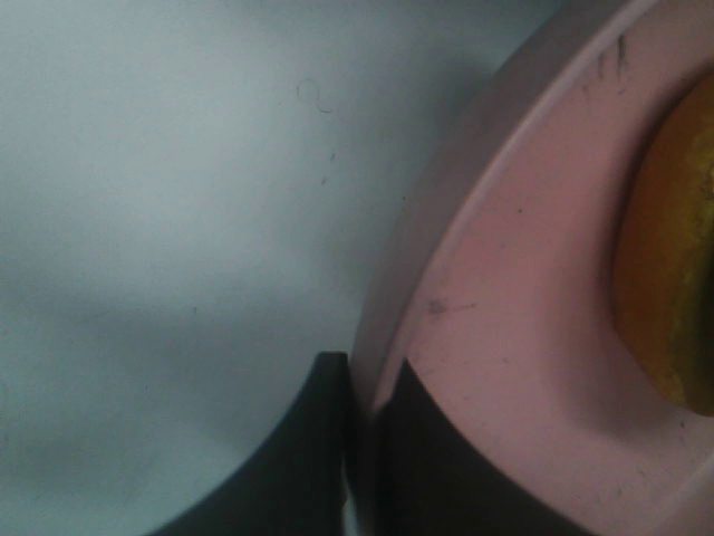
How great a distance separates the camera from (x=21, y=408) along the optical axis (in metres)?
0.19

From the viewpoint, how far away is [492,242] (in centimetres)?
11.2

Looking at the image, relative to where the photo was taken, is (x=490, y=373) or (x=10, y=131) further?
(x=10, y=131)

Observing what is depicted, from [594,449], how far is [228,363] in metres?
0.14

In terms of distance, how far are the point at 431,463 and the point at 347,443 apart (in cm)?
2.5

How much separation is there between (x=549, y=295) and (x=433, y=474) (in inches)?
2.53

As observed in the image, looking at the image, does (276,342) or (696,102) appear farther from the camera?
(276,342)

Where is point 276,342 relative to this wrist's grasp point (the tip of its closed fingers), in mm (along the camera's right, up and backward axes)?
(-35, -10, -119)

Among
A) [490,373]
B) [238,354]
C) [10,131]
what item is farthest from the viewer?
[238,354]

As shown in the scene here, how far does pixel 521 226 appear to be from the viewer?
113 millimetres

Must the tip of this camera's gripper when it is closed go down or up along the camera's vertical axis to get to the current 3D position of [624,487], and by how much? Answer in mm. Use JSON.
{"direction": "down", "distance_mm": 34}

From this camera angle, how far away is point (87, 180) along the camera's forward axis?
184 millimetres

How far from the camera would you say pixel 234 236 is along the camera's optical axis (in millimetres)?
215

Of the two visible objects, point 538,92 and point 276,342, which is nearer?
point 538,92

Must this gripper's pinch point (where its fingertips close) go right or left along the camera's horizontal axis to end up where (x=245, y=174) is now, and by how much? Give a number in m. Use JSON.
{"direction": "left", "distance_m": 0.042}

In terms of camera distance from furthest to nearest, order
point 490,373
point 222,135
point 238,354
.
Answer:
point 238,354 → point 222,135 → point 490,373

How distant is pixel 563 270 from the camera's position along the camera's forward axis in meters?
0.12

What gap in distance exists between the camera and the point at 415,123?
242mm

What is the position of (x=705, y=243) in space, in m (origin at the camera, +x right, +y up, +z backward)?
(0.072, 0.000, -0.117)

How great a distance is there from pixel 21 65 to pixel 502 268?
0.493 ft

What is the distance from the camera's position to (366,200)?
0.24 meters

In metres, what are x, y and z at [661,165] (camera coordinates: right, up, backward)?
(0.064, 0.017, -0.119)

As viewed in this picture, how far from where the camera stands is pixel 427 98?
9.53 inches

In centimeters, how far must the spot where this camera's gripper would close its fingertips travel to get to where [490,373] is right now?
3.0

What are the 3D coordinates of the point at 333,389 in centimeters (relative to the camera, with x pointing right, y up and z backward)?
(-0.4, -2.5, -9.7)

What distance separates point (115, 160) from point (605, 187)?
0.15 m
